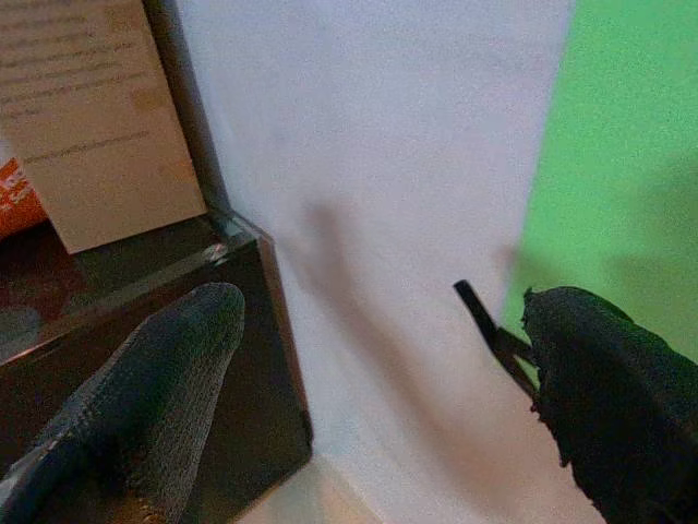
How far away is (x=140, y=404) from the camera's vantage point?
6.1cm

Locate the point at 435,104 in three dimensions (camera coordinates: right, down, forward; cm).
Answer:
(5.0, -8.6, 24.9)

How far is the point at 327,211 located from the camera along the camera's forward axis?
1.351 ft

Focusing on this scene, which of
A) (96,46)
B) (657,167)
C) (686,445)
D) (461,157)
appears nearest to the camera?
(686,445)

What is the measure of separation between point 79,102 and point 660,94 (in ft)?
1.590

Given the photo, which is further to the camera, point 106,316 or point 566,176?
point 106,316

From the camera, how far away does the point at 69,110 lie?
44.1cm

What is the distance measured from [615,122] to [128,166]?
479 millimetres

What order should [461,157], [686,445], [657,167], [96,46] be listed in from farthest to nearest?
1. [96,46]
2. [461,157]
3. [657,167]
4. [686,445]

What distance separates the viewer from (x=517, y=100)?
0.209 m

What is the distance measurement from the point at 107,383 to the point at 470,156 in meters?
0.223

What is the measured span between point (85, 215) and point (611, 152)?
1.706ft

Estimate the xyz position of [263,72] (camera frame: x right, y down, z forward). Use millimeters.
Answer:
(-73, -160, 383)

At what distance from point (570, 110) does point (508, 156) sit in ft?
0.132

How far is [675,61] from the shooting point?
15.5cm

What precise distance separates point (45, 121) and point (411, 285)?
0.394 metres

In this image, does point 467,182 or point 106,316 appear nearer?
point 467,182

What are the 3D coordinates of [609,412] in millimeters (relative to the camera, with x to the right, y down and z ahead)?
(43, 26, 72)

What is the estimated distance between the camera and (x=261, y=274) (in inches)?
21.76

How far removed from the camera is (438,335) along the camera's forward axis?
1.167 feet

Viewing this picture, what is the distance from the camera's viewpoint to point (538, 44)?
0.190m

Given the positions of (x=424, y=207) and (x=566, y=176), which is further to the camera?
(x=424, y=207)

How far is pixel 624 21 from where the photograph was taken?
16.2 cm
